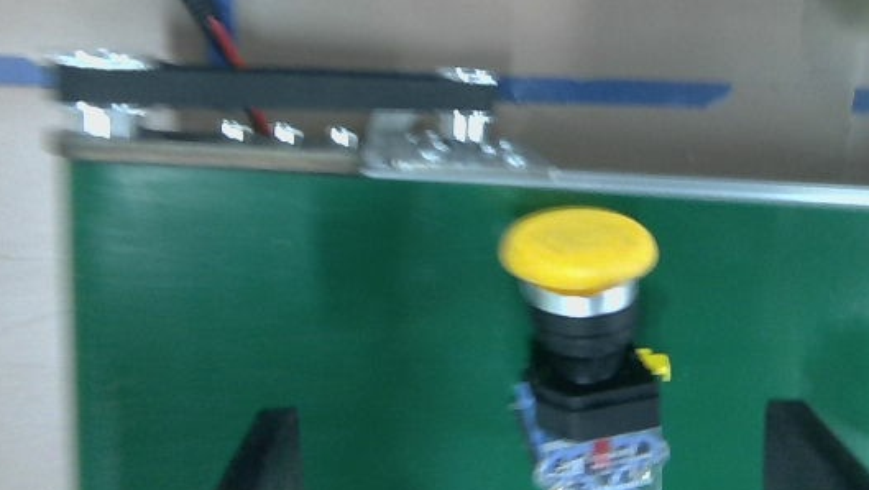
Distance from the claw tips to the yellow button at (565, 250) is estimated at 2 in.
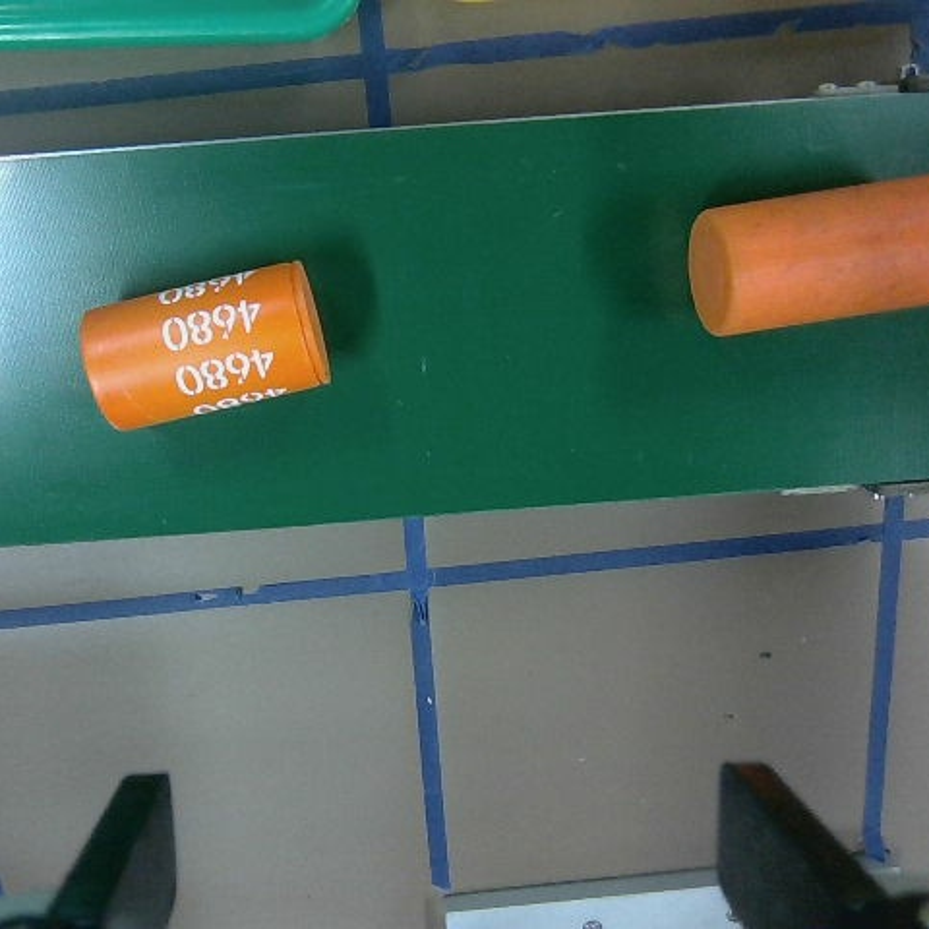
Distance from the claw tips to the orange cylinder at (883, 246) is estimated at 10 in.
